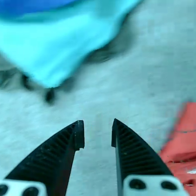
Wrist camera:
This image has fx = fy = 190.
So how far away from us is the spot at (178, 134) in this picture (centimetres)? 22.7 centimetres
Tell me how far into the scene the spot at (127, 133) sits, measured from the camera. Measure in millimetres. 113 millimetres
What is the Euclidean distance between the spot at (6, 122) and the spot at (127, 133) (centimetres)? 16.6 centimetres
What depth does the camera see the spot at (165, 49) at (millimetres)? 197 millimetres
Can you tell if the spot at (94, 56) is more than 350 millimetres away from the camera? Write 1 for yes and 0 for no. 0
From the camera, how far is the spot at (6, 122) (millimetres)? 219 millimetres
